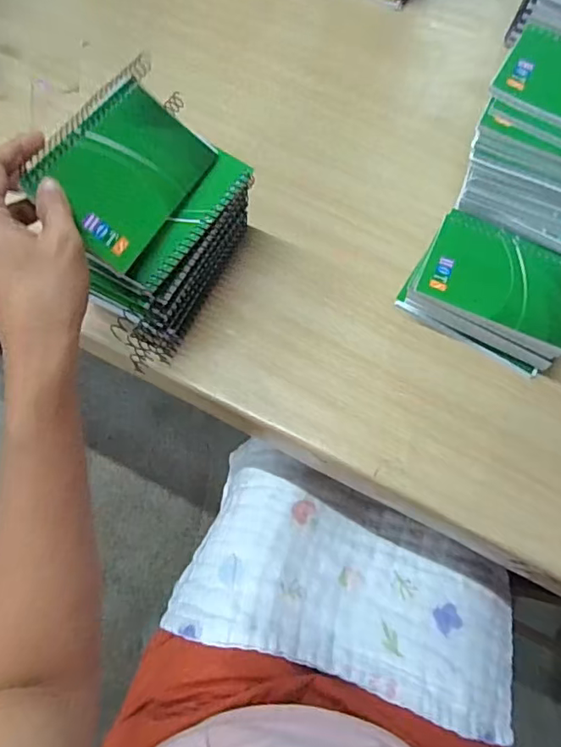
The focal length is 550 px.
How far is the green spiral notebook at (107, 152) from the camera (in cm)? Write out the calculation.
Edges: (145, 59), (20, 189)
Real size: about 12.5 cm
Apparent size = sqrt((145 - 20)^2 + (189 - 59)^2) = 180 px
Distance = focal length * real size / apparent size = 550 * 12.5 / 180 = 38.2 cm
